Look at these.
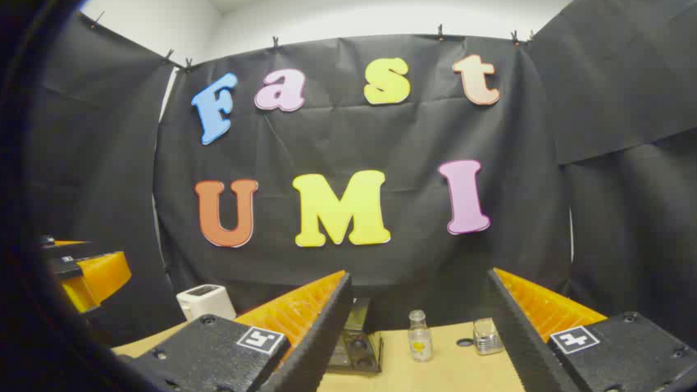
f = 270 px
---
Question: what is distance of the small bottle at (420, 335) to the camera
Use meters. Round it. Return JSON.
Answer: {"result_m": 0.57}

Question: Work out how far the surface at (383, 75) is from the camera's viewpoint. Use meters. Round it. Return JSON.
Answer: {"result_m": 0.99}

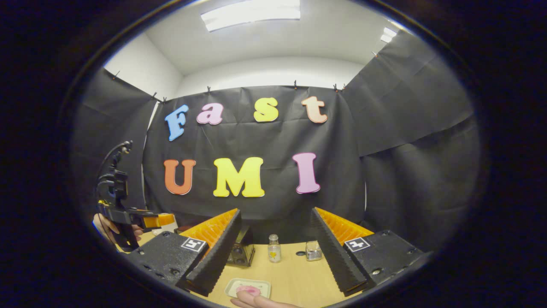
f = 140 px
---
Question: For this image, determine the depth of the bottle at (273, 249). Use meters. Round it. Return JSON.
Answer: {"result_m": 0.48}

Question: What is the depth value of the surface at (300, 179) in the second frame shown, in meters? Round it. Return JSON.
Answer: {"result_m": 0.88}

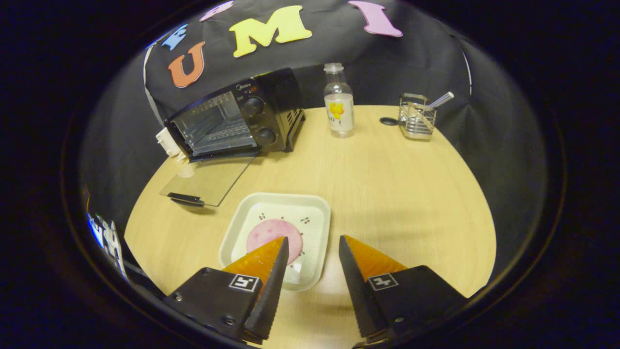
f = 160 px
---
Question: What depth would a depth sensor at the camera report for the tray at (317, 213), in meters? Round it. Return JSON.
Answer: {"result_m": 0.21}

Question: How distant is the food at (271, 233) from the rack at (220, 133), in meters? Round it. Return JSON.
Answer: {"result_m": 0.41}

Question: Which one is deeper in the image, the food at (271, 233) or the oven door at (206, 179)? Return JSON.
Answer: {"result": "oven door"}

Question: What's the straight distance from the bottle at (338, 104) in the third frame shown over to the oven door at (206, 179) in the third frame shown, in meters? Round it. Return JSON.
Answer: {"result_m": 0.37}

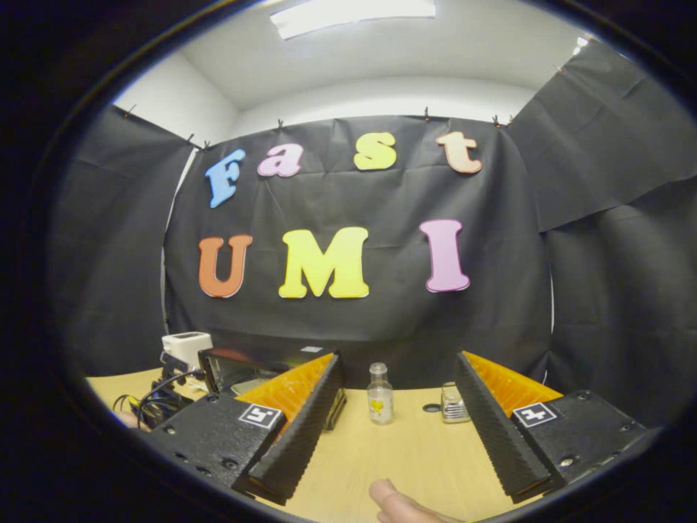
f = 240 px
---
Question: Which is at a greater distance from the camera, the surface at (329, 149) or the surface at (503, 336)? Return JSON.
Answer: {"result": "surface at (329, 149)"}

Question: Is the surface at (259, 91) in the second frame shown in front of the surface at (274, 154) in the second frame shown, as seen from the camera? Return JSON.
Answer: {"result": false}

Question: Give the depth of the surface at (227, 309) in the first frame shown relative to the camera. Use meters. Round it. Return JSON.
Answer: {"result_m": 0.85}

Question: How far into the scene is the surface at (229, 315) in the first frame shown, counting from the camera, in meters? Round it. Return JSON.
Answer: {"result_m": 0.85}

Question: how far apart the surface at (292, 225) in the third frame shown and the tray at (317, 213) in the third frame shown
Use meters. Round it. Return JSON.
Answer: {"result_m": 0.04}

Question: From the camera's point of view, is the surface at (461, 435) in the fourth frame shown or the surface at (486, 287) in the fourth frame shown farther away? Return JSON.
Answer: {"result": "surface at (486, 287) in the fourth frame shown"}

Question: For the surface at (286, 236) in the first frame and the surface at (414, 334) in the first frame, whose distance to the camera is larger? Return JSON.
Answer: {"result": "surface at (286, 236) in the first frame"}

